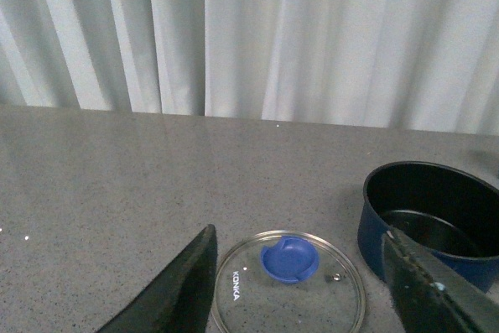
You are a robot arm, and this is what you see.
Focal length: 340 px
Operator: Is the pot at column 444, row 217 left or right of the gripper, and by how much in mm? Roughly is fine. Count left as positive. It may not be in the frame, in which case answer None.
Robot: -233
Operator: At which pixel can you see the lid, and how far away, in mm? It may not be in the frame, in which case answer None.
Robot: column 289, row 293, 360 mm
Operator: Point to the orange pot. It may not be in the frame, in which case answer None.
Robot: None
